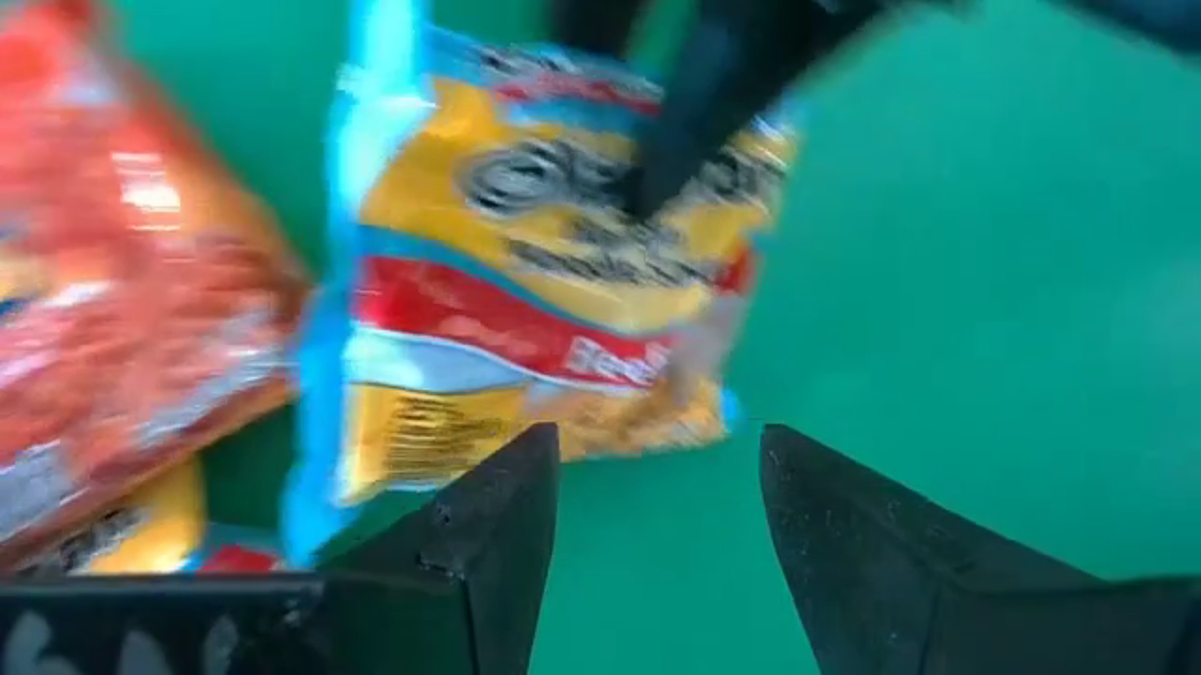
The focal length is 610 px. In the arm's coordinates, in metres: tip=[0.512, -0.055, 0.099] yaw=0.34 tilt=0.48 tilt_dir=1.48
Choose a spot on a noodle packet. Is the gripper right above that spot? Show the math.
Noodle packet: pixel (547, 321)
Spot straight below the gripper: (605, 433)
Error right in the picture ≈ -0.017 m
Error up in the picture ≈ 0.026 m
Picture right, in the arm's axes = (cos(yaw), sin(yaw)) = (cos(0.34), sin(0.34)) = (0.943, 0.333)
Picture up, in the arm's axes = (-sin(yaw), cos(yaw)) = (-0.333, 0.943)
Move = error right × picture right + error up × picture up = -0.017 × (0.943, 0.333) + 0.026 × (-0.333, 0.943) = (-0.025, 0.019) m
New position = tip + move = (0.512, -0.055) + (-0.025, 0.019) = (0.487, -0.036) m
Length of the move = √((-0.025)² + 0.019²) = 0.031 m
Lined up (within 0.02 m)? 0.031 ≥ 0.02, so no
